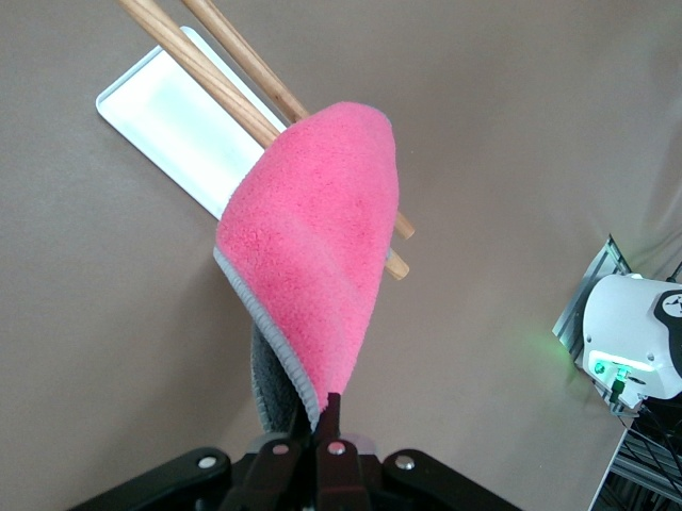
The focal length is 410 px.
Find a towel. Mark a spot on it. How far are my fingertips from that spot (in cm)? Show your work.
Where the fingertips would meet: pixel (318, 416), depth: about 16.4 cm
Towel: pixel (309, 218), depth: about 16.8 cm
Ahead = object depth - fingertip depth = 16.8 - 16.4 = 0.4 cm
Right of the fingertips: about -0.4 cm
Down from the fingertips: about -7.9 cm
Total distance = sqrt(ahead^2 + right^2 + down^2) = sqrt(0.4^2 + (-0.4)^2 + (-7.9)^2) = 7.9 cm
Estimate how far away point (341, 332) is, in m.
0.156
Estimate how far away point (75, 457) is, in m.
0.316
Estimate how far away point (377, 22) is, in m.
0.435
